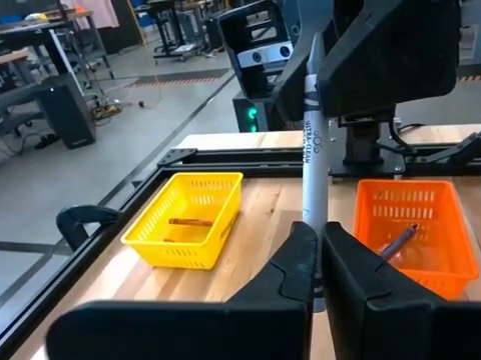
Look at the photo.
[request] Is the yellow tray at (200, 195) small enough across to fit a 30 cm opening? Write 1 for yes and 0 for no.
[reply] 1
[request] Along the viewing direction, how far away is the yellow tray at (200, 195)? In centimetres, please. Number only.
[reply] 50.8
